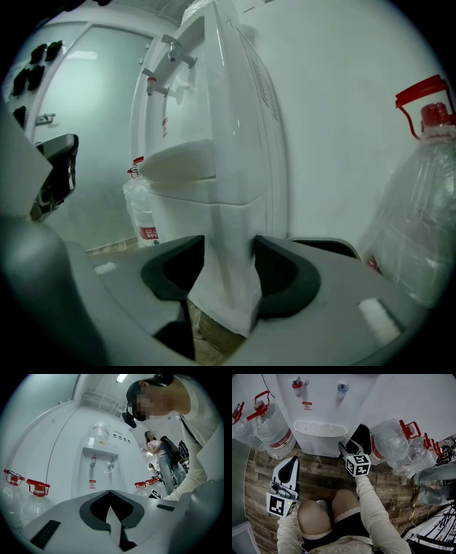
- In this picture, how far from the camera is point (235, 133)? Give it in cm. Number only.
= 8.7
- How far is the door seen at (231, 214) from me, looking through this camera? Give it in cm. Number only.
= 9.3
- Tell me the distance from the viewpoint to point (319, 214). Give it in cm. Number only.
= 25.6
